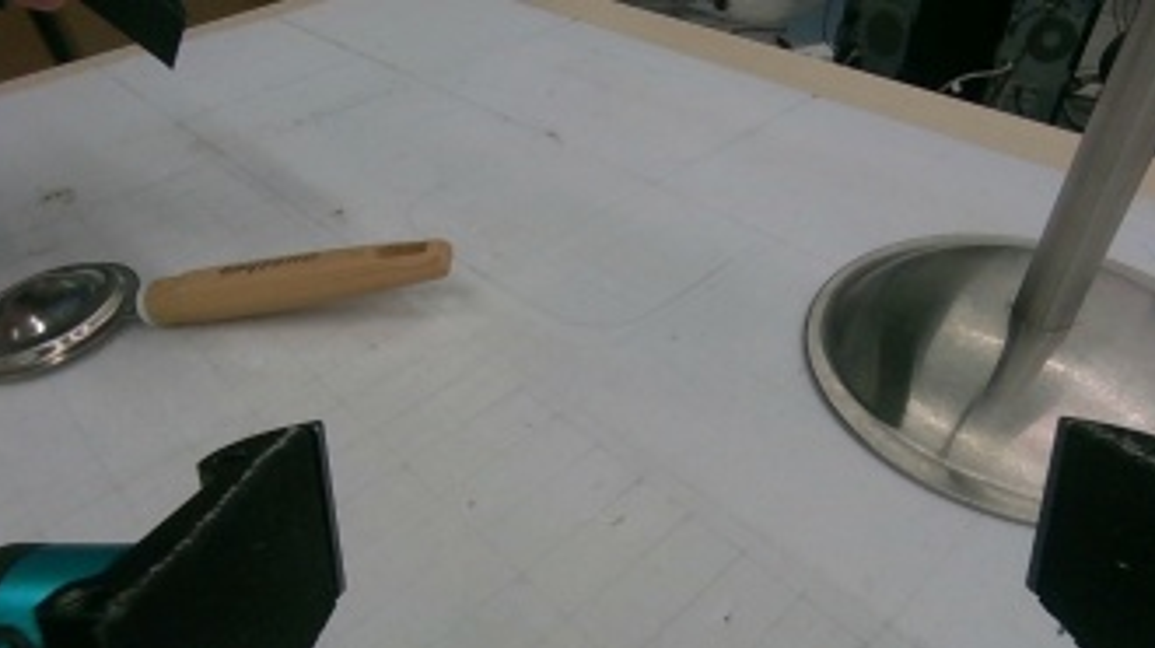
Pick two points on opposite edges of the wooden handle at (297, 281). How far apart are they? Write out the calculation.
Physical size ≈ 11.8 cm
Endpoints: (143, 304), (448, 260)
Apparent size = √((448 − 143)² + (304 − 260)²) = 308 px
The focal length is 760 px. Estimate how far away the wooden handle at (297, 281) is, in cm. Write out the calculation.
Depth = focal length × physical size ÷ apparent size = 760 × 11.8 ÷ 308 = 29.1 cm
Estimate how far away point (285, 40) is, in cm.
52.8
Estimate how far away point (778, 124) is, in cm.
39.5
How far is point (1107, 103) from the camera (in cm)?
19.9
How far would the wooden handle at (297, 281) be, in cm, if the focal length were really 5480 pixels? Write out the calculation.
Depth = focal length × physical size ÷ apparent size = 5480 × 11.8 ÷ 308 = 209.9 cm
